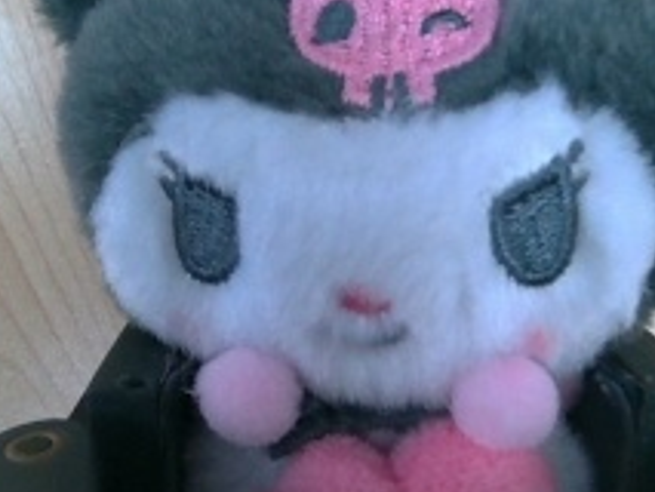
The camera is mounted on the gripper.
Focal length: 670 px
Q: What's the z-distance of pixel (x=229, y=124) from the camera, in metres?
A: ~0.067 metres
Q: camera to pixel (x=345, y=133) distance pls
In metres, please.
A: ~0.065 metres
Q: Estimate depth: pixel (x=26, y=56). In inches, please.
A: ~4.6 inches
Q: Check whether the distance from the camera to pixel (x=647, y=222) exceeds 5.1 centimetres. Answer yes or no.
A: yes
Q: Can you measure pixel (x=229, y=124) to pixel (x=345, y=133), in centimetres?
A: ~1.2 centimetres
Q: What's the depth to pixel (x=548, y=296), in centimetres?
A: ~7.0 centimetres
